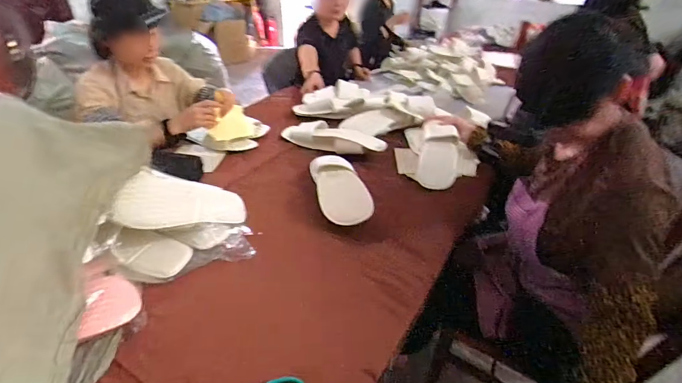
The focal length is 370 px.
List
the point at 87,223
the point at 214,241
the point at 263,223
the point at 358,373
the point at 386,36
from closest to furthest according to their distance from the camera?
the point at 358,373 → the point at 87,223 → the point at 214,241 → the point at 263,223 → the point at 386,36

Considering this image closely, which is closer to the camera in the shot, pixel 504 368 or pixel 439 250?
pixel 439 250

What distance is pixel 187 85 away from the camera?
139.4 cm

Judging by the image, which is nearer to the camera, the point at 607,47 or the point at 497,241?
the point at 607,47

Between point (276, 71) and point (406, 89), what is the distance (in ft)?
2.716

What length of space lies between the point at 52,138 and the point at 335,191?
0.562m

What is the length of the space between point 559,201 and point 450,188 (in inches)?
10.39

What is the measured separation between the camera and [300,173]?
3.413 ft

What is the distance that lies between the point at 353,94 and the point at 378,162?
0.357 meters

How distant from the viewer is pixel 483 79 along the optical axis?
6.496 ft

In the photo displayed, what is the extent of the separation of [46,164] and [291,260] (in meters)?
0.470

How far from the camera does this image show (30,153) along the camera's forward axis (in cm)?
62.6

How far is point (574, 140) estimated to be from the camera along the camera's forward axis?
2.563ft

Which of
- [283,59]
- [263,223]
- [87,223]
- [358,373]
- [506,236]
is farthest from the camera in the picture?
[283,59]

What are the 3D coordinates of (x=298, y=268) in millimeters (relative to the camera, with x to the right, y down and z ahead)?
(-87, 158, 749)

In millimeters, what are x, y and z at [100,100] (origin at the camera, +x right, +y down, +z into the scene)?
(-779, -293, 1189)

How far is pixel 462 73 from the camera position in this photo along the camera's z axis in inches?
83.27

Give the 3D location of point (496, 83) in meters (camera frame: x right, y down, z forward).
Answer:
(0.812, -0.564, 1.915)

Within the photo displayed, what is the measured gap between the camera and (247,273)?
2.420 feet

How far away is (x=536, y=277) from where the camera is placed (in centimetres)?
86.8

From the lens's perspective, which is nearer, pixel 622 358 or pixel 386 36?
pixel 622 358

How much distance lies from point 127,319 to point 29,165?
1.007 feet

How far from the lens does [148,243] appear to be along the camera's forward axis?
2.542 feet
